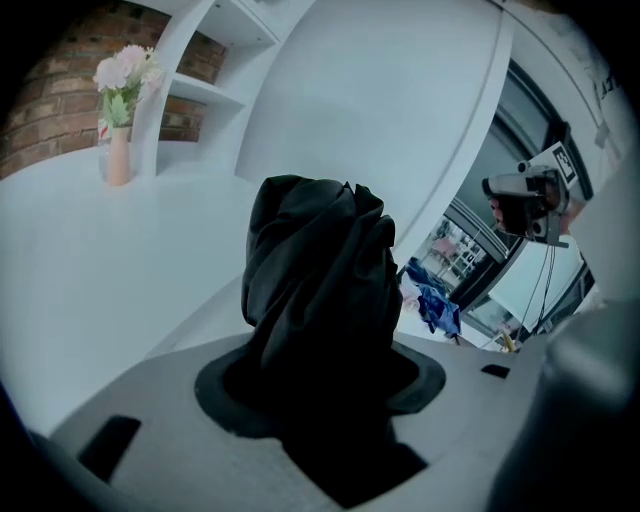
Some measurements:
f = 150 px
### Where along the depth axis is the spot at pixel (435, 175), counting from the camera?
Roughly 53.3 cm.

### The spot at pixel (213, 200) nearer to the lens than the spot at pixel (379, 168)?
Yes.

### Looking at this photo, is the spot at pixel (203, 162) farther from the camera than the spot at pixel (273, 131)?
No.

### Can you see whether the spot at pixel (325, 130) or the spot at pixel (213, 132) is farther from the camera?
The spot at pixel (325, 130).

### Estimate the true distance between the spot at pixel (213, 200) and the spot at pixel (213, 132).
Roughly 38.6 cm.

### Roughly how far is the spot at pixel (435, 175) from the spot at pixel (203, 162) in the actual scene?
Roughly 92.7 cm.

